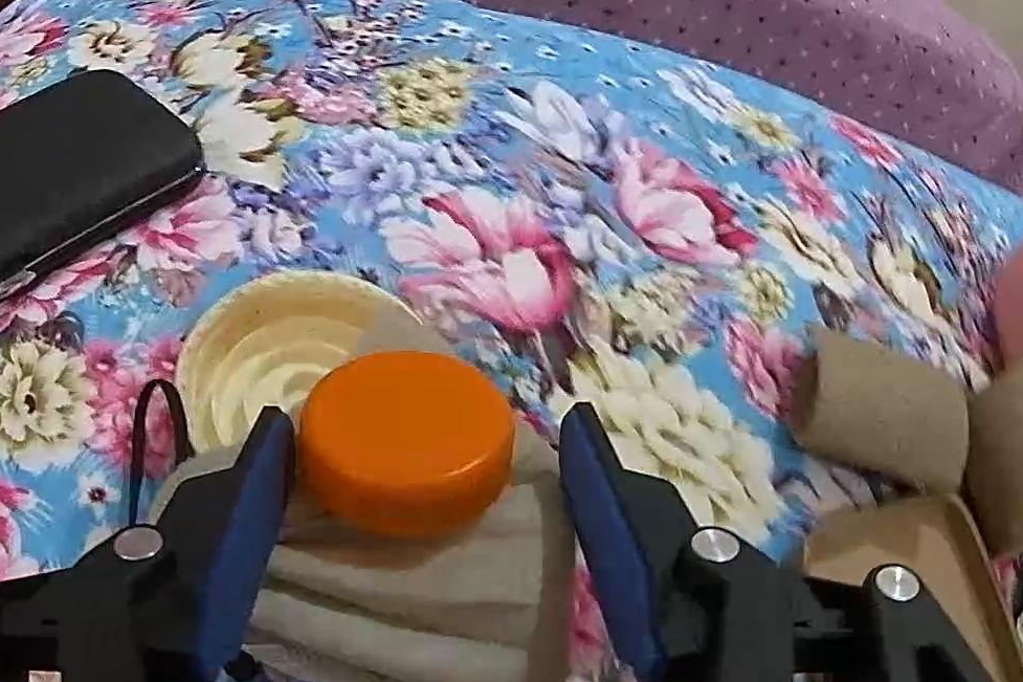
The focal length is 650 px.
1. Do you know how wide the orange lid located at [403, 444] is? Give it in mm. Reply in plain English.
Edge to edge, the orange lid located at [403, 444] spans 37 millimeters.
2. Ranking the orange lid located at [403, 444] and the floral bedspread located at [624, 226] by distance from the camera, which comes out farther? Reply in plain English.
Ranking the orange lid located at [403, 444] and the floral bedspread located at [624, 226] by depth, the farther comes out as the floral bedspread.
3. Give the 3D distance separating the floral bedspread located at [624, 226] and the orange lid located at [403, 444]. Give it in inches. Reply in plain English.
A straight line from the floral bedspread located at [624, 226] to the orange lid located at [403, 444] would be 5.3 inches long.
